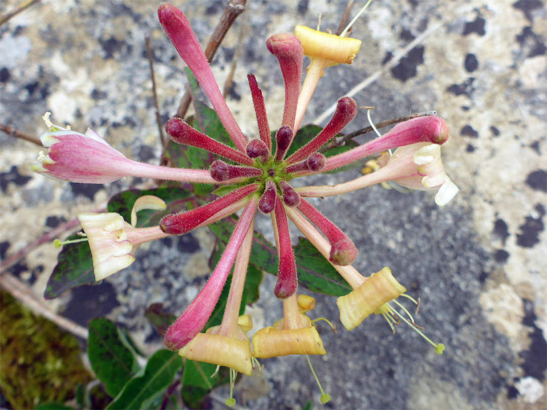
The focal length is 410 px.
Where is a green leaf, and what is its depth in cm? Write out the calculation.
Position in the image: (303, 256)
Edges: (210, 224), (351, 289)
Apparent size = sqrt((351 - 210)**2 + (289 - 224)**2) = 155 px
Physical size ~ 4.2 cm
Depth = focal length * physical size / apparent size = 410 * 4.2 / 155 = 11.1 cm
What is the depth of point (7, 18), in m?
0.16
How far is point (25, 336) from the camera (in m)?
0.15
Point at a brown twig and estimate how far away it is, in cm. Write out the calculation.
Position in the image: (370, 128)
Edges: (319, 150), (435, 111)
Apparent size = sqrt((435 - 319)**2 + (150 - 111)**2) = 122 px
Physical size ~ 3.4 cm
Depth = focal length * physical size / apparent size = 410 * 3.4 / 122 = 11.4 cm
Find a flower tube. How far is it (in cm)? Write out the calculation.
Position in the image: (101, 161)
Edges: (41, 155), (217, 182)
Apparent size = sqrt((217 - 41)**2 + (182 - 155)**2) = 178 px
Physical size ~ 3.9 cm
Depth = focal length * physical size / apparent size = 410 * 3.9 / 178 = 9.0 cm
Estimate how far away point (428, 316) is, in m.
0.16
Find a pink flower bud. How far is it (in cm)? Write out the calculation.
Position in the image: (202, 212)
Edges: (163, 231), (257, 186)
Apparent size = sqrt((257 - 163)**2 + (231 - 186)**2) = 104 px
Physical size ~ 2.3 cm
Depth = focal length * physical size / apparent size = 410 * 2.3 / 104 = 9.1 cm
